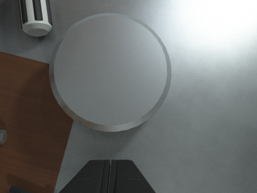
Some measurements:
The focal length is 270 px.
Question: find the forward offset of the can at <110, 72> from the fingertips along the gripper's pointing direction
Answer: around 82 millimetres

